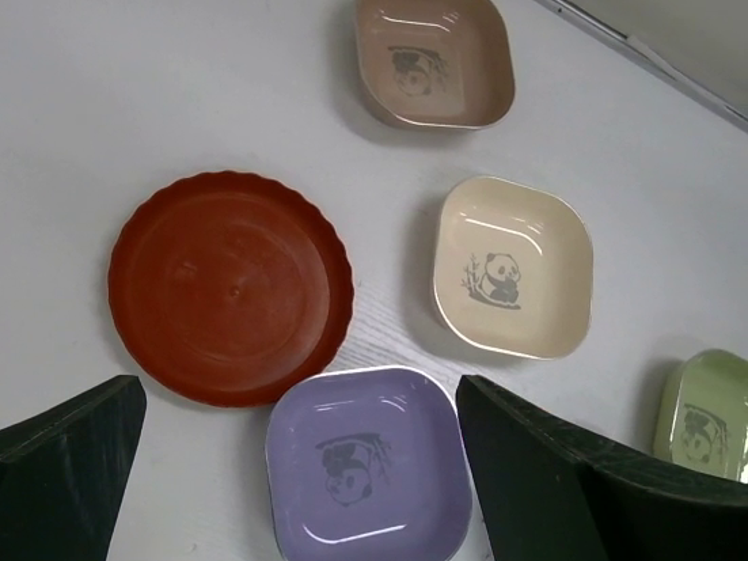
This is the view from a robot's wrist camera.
[INFO] the tan-brown plate located at <433, 55> lateral side vs the fingertips: right
[INFO] the lavender plate located at <371, 491> L-R distance from jaws (cm): right by 4.5
[INFO] the cream panda plate located at <512, 280> L/R of the fingertips: right
[INFO] left or right from the gripper to the red-orange plate located at <231, 290>: left
[INFO] gripper approach offset of the cream panda plate located at <512, 280> (cm): 23.7
[INFO] the tan-brown plate located at <433, 55> distance from viewpoint (cm): 47.4
